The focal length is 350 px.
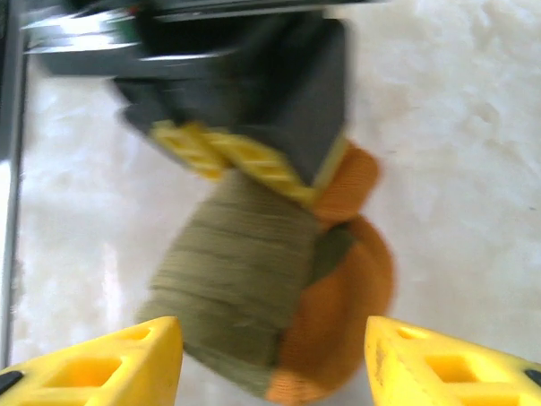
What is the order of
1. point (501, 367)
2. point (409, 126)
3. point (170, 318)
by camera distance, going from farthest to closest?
1. point (409, 126)
2. point (170, 318)
3. point (501, 367)

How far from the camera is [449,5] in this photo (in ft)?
0.799

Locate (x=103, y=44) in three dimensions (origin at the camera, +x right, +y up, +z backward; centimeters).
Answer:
(-4.1, 3.9, -8.5)

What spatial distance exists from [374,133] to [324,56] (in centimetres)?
10.6

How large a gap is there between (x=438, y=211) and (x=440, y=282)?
0.037 metres

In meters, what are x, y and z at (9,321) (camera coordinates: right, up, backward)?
(-0.114, -0.051, -0.152)

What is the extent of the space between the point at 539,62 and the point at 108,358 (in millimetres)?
288

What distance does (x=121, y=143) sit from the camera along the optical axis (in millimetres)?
188

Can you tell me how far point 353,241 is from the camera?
0.151m

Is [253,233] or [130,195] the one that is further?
[130,195]

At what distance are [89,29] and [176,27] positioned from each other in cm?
2.3

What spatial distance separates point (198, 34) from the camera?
0.081 meters

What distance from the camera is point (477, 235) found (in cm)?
17.8

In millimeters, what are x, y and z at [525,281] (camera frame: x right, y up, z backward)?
(124, -38, -169)

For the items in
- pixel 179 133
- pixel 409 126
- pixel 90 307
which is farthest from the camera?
pixel 409 126

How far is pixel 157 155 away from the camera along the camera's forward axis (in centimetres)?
18.6

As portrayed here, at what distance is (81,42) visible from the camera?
3.49 inches

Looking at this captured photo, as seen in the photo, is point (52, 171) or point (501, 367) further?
point (52, 171)

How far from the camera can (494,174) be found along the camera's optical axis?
0.192m

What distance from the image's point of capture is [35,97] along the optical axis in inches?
7.75

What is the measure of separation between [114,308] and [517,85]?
0.860 ft

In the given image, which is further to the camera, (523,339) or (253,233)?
(523,339)

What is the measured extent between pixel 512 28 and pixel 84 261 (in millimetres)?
302
